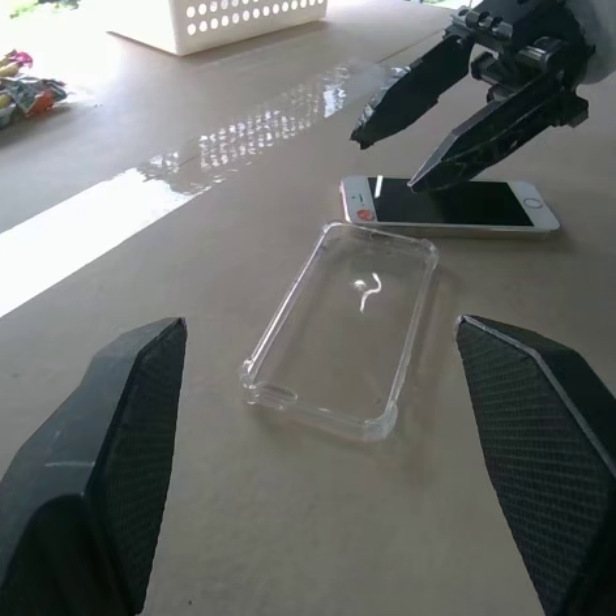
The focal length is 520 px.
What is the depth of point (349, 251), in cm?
26.7
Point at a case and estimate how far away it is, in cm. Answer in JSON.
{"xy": [346, 329], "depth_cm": 22.5}
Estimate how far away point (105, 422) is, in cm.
6.5
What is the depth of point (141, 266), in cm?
25.3
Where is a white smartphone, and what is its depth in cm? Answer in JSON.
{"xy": [450, 205], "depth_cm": 29.1}
